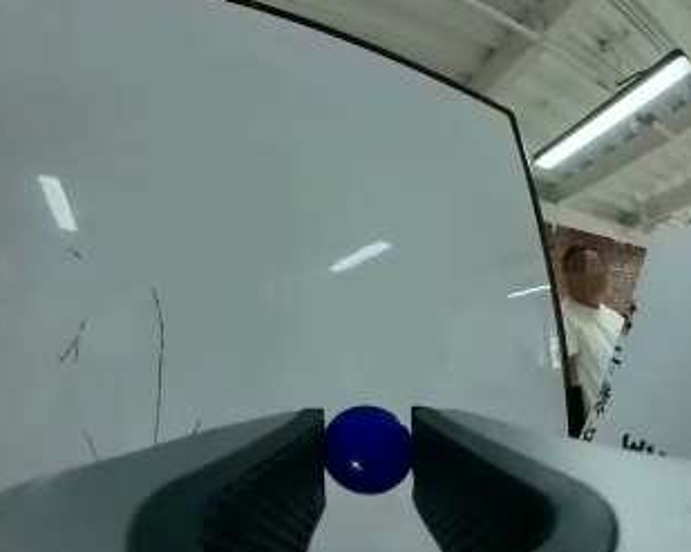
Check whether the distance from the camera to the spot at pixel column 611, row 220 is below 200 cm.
no

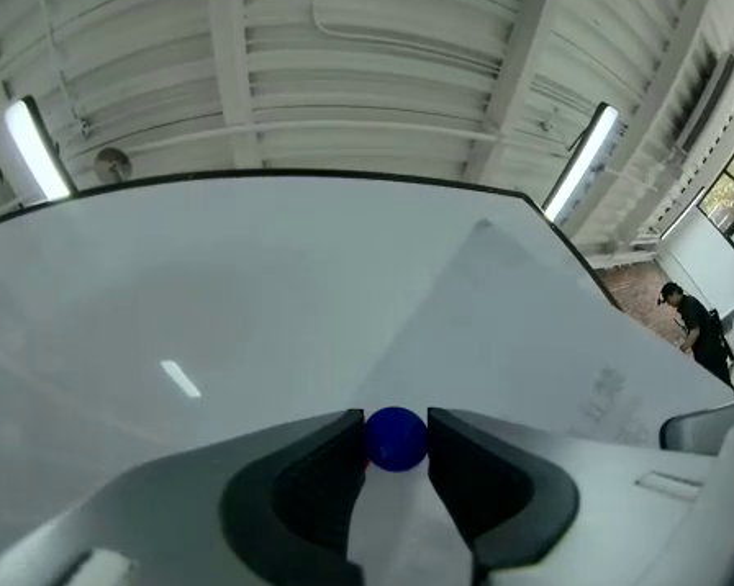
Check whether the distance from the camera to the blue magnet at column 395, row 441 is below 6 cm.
no

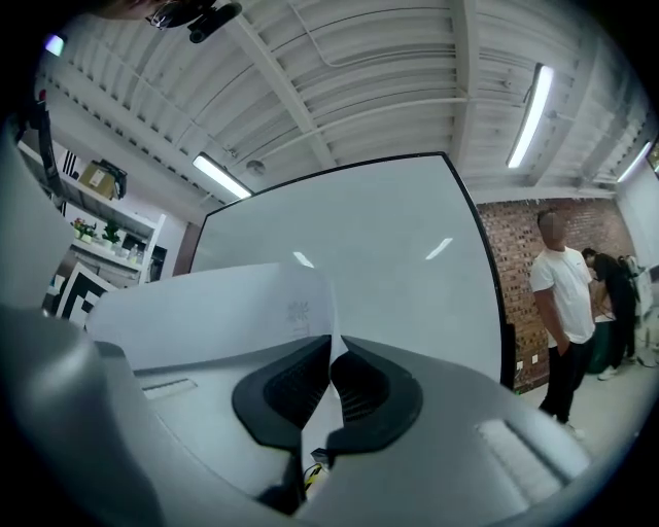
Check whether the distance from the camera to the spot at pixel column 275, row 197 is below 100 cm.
yes

